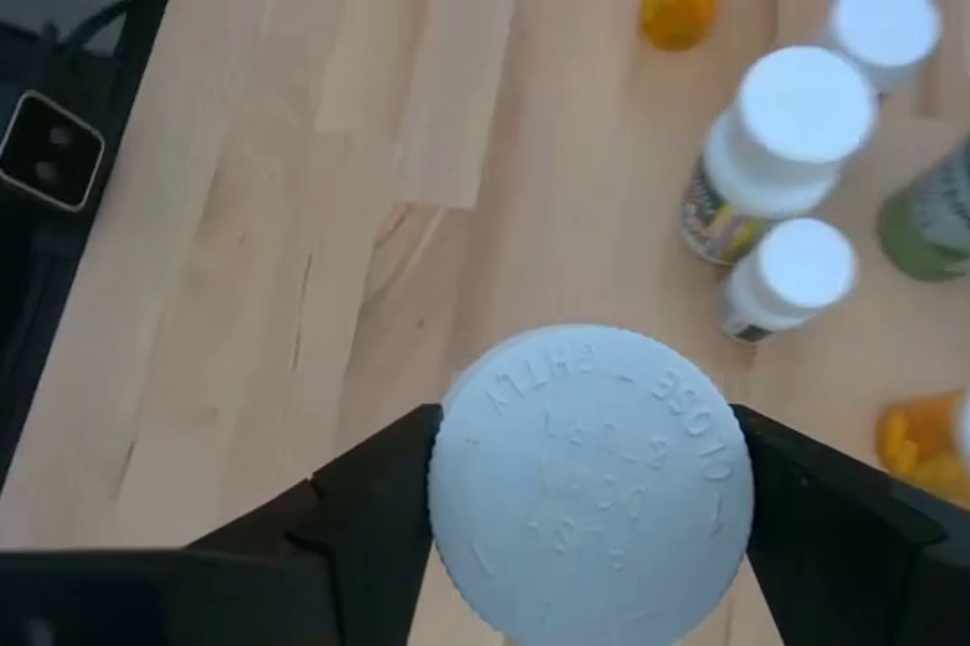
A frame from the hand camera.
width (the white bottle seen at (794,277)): 3.3 cm
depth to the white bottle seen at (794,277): 20.1 cm
